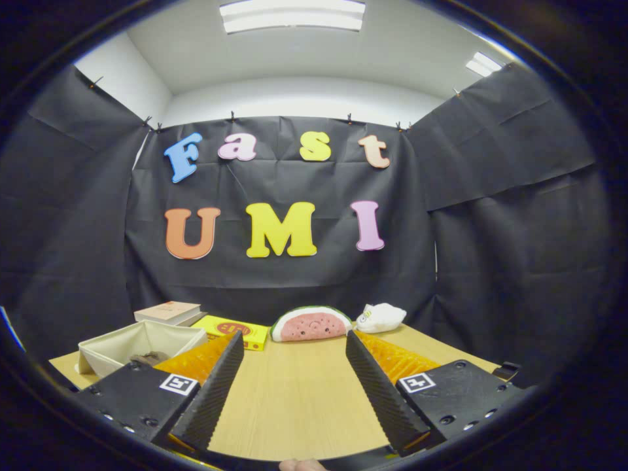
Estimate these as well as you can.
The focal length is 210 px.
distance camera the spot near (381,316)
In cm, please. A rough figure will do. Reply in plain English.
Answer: I'd estimate 72 cm.
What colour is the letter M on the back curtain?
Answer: Yellow
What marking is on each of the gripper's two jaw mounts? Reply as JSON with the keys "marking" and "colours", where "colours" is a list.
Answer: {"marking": "square tag with a blocky pattern", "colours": ["black", "white"]}
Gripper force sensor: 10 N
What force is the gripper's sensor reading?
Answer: 10 N
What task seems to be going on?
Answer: A two-jawed gripper is held open over a table with several objects on it, perhaps about to pick something up.
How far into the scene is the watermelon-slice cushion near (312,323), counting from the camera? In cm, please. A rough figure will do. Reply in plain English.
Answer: Around 70 cm.
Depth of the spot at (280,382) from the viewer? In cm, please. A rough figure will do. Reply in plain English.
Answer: 40 cm.
